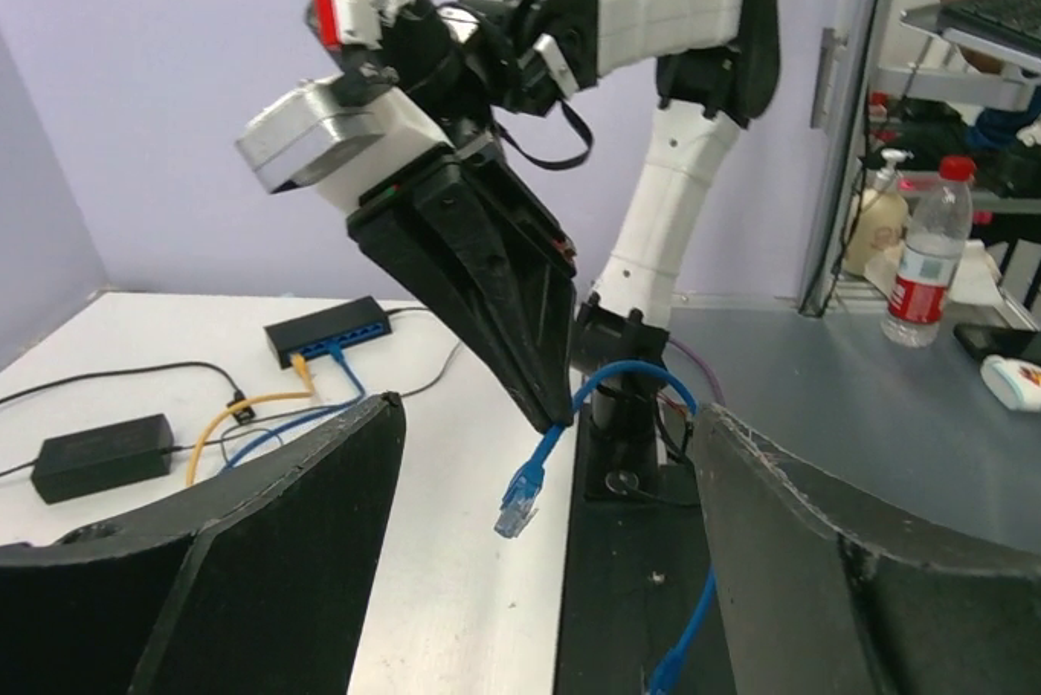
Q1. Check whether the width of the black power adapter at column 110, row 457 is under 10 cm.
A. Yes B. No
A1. A

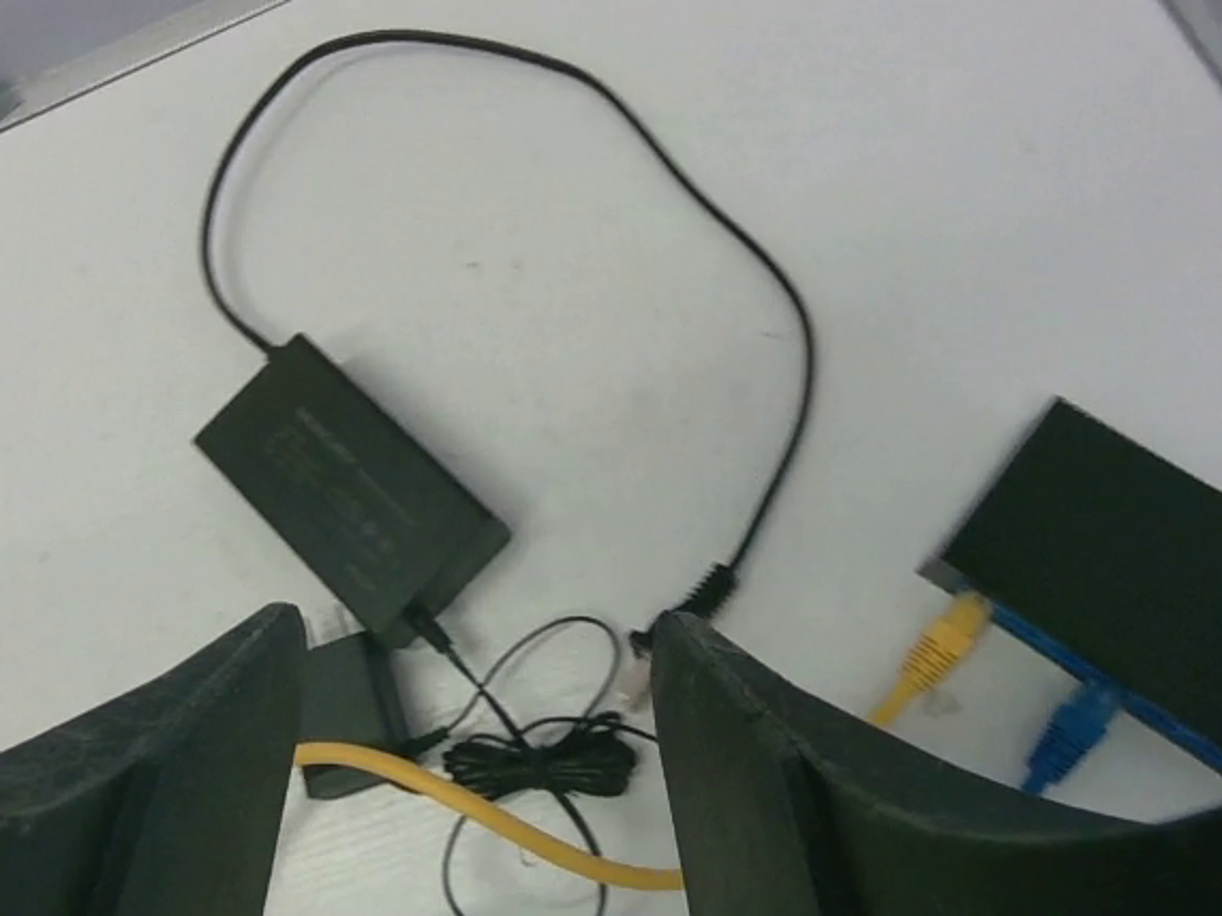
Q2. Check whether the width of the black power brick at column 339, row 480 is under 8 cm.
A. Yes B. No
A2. A

